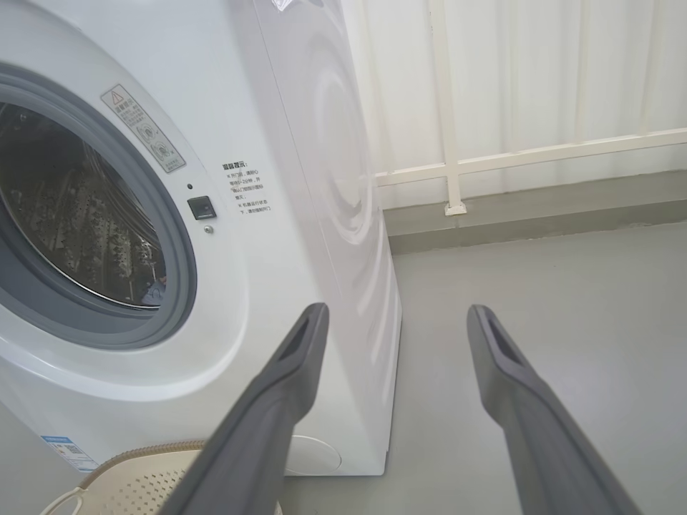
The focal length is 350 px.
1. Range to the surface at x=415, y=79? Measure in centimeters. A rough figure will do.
114
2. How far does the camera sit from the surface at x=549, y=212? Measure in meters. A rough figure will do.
1.06
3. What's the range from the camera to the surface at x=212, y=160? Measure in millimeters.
322
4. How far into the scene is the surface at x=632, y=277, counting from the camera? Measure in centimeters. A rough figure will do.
78
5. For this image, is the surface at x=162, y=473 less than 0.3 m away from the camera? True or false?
false
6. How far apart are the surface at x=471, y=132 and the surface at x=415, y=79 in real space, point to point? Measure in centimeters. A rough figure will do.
25
